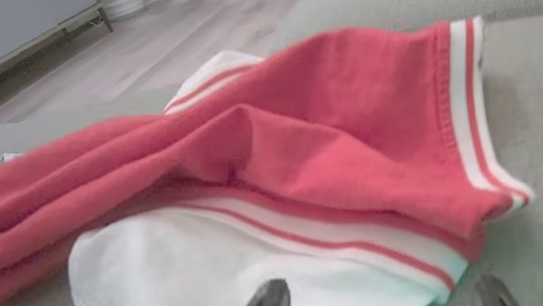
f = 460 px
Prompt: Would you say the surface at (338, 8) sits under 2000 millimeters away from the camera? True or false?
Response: true

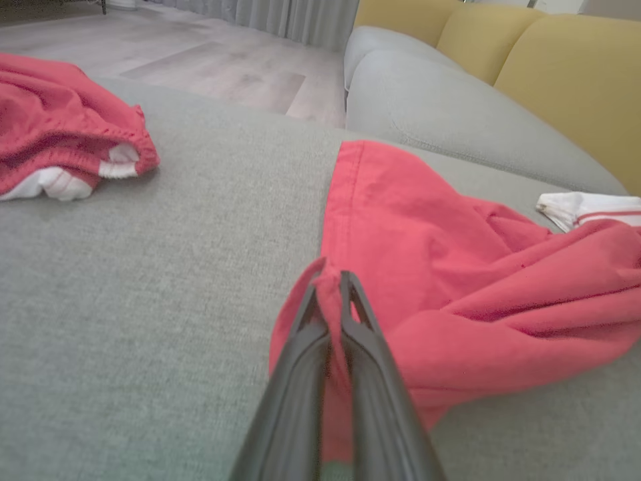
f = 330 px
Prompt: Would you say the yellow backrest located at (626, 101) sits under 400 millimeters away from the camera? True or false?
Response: false

